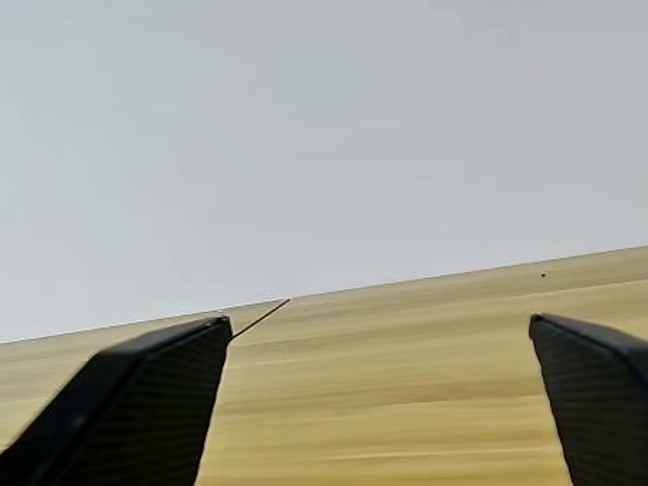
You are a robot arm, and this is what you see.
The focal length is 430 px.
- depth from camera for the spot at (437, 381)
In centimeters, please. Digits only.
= 33.3
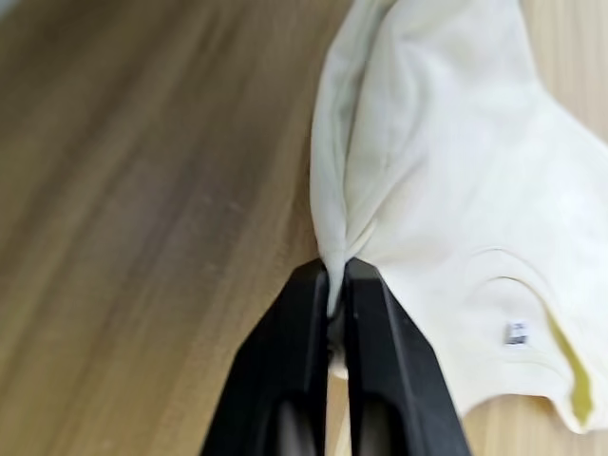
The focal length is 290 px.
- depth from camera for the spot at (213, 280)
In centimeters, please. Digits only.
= 9.9
